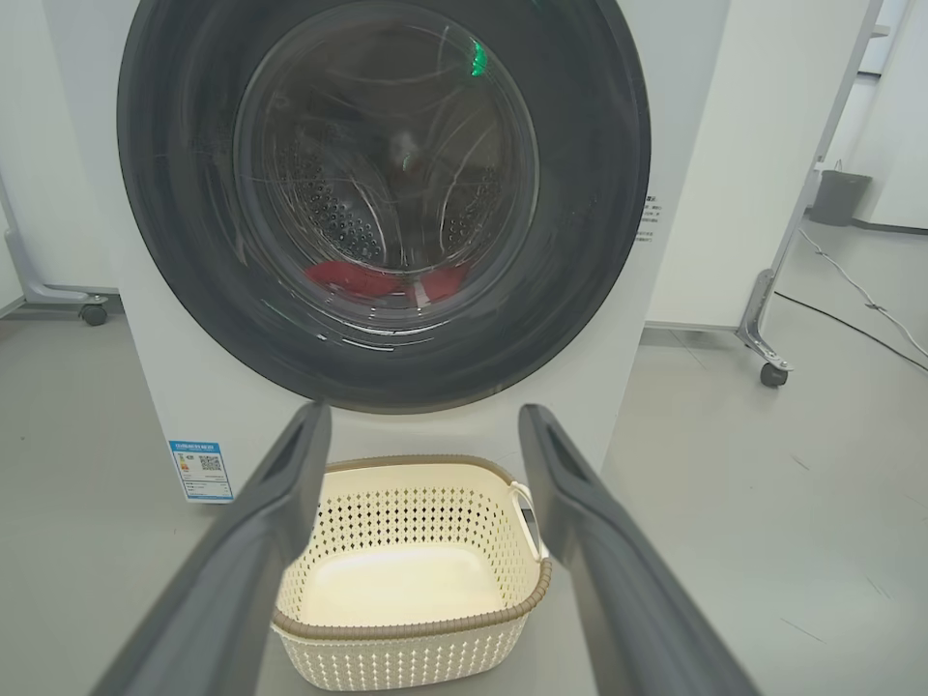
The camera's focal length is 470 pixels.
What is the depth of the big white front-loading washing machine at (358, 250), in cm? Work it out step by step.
Real size ≈ 58.6 cm
Opposite edges: (110, 250), (662, 250)
Apparent size = 662 − 110 = 552 px
Depth = focal length × real size / apparent size = 470 × 58.6 / 552 = 49.9 cm
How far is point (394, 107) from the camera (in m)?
0.467
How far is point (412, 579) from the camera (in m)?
0.628
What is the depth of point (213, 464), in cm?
64.3
